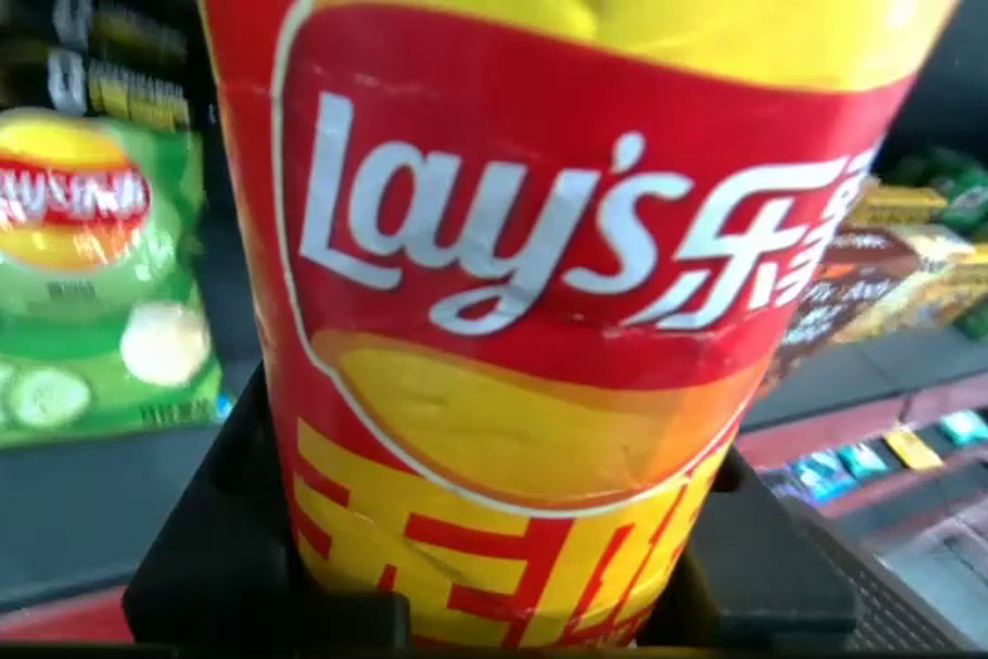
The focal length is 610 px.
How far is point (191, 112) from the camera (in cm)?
33.4
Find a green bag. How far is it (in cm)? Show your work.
Position in the image: (70, 356)
Endpoints: (24, 111), (58, 440)
Apparent size = sqrt((58 - 24)^2 + (440 - 111)^2) = 331 px
Real size ≈ 15.6 cm
Distance from the camera = focal length * real size / apparent size = 610 * 15.6 / 331 = 28.7 cm
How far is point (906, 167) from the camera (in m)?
0.768
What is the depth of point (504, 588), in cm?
6.5
